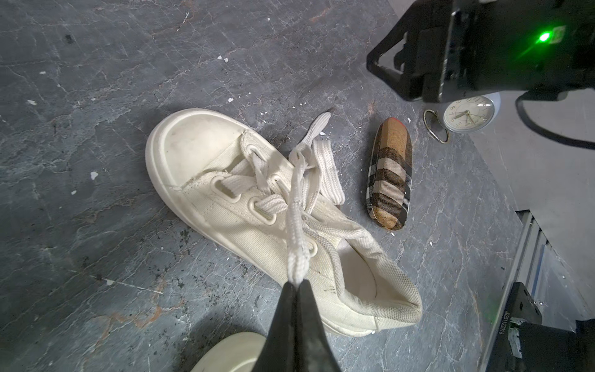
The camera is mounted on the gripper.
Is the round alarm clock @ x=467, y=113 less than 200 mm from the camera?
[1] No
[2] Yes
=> 1
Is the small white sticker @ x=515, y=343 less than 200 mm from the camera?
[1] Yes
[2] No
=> 2
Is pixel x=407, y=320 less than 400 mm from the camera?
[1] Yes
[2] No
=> 1
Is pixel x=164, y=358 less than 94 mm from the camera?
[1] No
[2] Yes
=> 1
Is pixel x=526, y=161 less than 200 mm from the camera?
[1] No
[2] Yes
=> 1
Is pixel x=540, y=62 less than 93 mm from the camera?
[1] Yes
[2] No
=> 2
